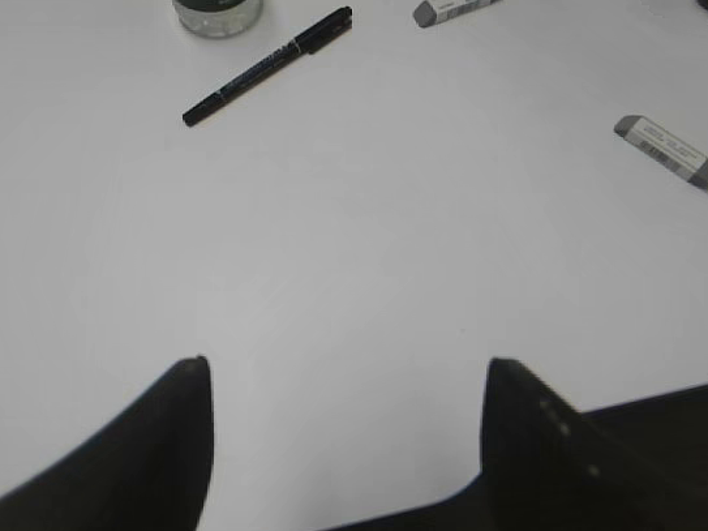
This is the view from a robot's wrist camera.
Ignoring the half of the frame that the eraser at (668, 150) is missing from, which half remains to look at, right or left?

right

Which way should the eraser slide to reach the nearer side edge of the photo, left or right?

right

